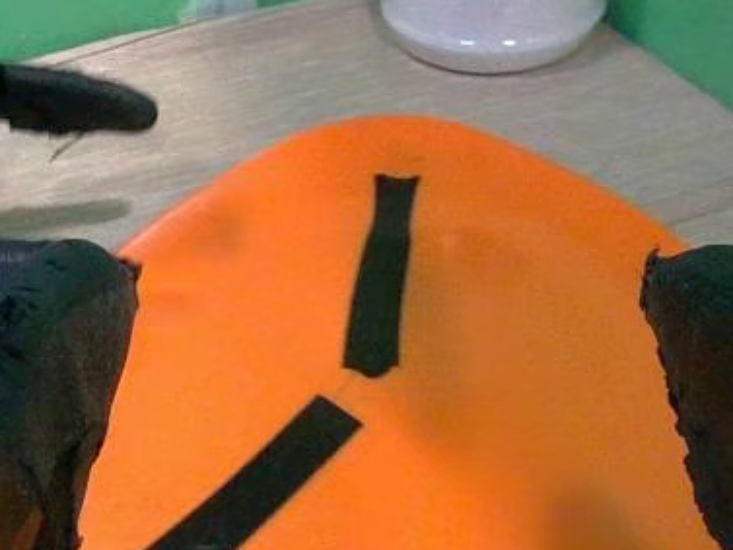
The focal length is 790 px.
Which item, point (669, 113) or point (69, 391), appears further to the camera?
point (669, 113)

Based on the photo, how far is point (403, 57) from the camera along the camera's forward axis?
1.302ft

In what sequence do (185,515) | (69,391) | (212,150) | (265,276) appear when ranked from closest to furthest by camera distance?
(69,391)
(185,515)
(265,276)
(212,150)

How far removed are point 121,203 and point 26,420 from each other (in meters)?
0.27

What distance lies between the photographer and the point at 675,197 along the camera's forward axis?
1.019 ft

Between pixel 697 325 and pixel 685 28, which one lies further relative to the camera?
pixel 685 28

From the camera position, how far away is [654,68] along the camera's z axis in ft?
1.24

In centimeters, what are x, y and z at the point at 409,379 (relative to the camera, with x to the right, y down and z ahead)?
(1.3, 3.2, 24.7)

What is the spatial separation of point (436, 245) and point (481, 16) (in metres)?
0.14

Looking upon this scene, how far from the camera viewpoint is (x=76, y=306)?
0.273 feet

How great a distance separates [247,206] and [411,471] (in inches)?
4.99

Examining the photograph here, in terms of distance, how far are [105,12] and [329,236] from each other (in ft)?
0.71

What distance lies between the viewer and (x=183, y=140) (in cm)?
35.4

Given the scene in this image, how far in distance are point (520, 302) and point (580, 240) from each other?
0.04 meters

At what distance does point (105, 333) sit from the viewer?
9.0 cm

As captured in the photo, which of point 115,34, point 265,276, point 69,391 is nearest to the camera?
point 69,391

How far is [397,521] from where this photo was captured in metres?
0.22

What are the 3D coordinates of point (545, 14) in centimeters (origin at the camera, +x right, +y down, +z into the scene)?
(8.4, -12.2, 36.2)

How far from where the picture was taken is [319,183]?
31.1 centimetres

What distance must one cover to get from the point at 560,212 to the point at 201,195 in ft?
0.45

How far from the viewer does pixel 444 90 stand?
37.4 cm

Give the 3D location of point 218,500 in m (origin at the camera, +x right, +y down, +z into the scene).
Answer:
(-0.041, 0.062, 0.222)
